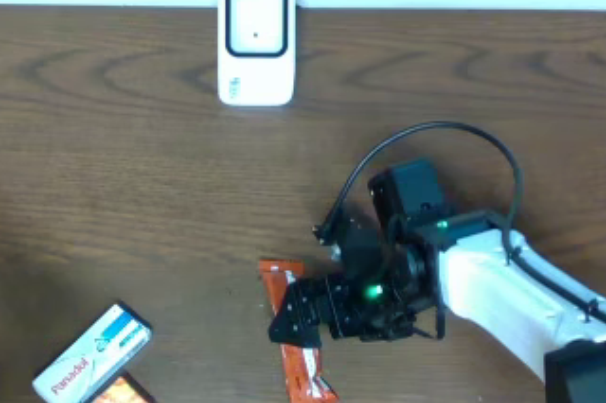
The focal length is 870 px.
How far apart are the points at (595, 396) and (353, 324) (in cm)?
35.1
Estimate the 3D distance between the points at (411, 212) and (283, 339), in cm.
19.9
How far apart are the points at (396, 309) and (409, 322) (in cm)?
7.8
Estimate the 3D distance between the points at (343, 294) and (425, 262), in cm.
14.8
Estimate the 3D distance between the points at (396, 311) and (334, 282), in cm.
6.7
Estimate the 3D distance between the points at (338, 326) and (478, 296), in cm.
20.1
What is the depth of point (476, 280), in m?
0.62
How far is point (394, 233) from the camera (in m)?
0.77
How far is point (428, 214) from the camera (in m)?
0.74
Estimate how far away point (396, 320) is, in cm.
80.9
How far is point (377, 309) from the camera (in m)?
0.80
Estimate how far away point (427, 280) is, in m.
0.69
